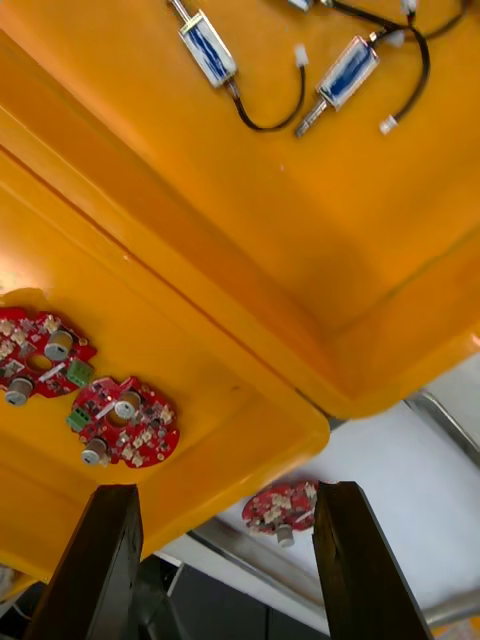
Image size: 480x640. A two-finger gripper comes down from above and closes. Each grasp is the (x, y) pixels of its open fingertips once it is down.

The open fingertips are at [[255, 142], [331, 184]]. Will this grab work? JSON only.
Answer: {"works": false, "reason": "misses"}

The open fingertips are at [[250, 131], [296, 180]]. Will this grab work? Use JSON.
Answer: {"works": false, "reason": "misses"}

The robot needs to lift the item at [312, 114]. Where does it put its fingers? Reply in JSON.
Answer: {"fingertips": [[305, 63], [355, 115]]}

